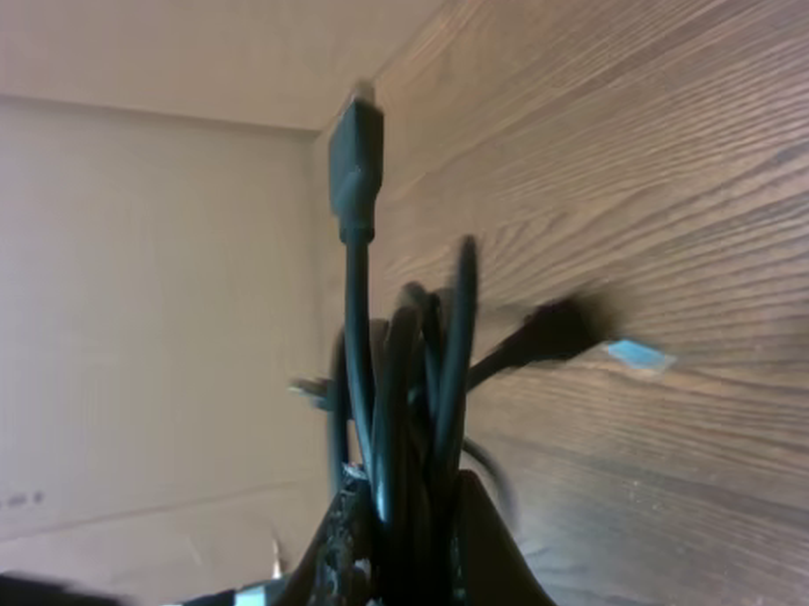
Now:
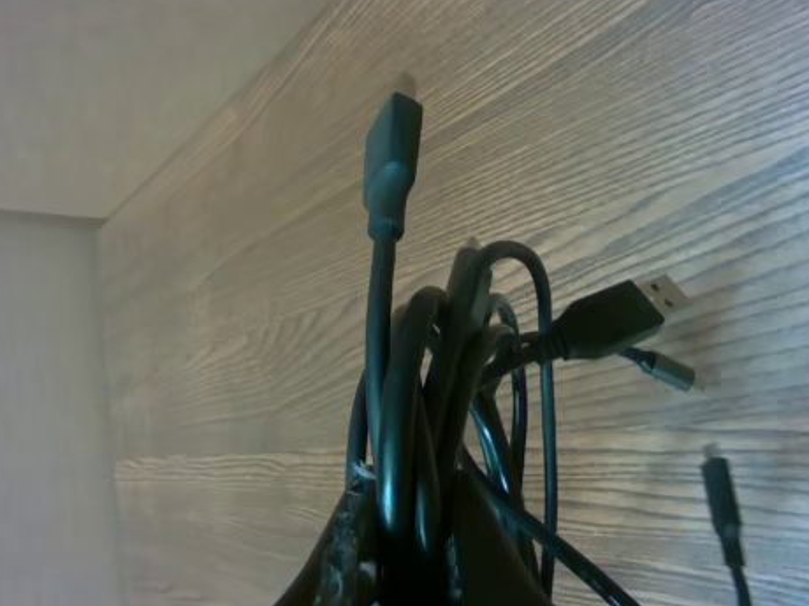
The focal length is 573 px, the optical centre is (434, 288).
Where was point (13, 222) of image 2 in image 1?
[246, 134]
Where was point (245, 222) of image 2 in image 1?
[451, 133]
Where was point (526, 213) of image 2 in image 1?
[780, 122]
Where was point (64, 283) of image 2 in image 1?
[285, 190]
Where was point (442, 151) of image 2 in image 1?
[677, 52]
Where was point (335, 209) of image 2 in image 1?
[546, 120]
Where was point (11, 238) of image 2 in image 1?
[245, 148]
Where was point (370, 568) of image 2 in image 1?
on the gripper
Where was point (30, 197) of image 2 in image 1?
[261, 111]
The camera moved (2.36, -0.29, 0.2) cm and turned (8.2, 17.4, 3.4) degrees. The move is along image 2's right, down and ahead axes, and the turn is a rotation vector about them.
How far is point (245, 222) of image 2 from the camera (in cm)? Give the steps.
Same point in image 1: (451, 133)
Lens distortion: small
Corrected for the turn = (451, 133) rotated by (-8.2, -17.4, -3.4) degrees = (268, 219)
Shift in x = 268 − 245 = 23 px
Pixels from centre = 268 − 434 = -166 px
Depth = (focal length × move right − pixels from centre × move ahead) ÷ shift = (573 × 2.36 − (-166) × 0.2) ÷ 23 = (1352.28 − (-33.2)) ÷ 23 = 1385.48 ÷ 23 = 60.2 cm
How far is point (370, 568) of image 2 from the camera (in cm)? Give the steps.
Same point in image 1: it moves with the camera, so can't triangulate
Depth ≈ 6.3 cm
